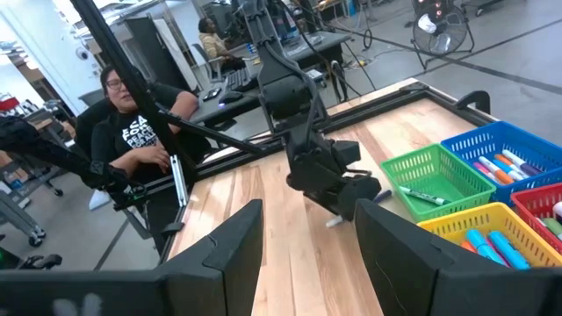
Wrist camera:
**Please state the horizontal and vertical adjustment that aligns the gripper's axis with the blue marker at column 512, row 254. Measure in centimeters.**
right 26 centimeters, down 17 centimeters

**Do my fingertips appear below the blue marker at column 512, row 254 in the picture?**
no

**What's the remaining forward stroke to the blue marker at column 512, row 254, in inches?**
approximately 7 inches

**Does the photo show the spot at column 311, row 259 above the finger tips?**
no

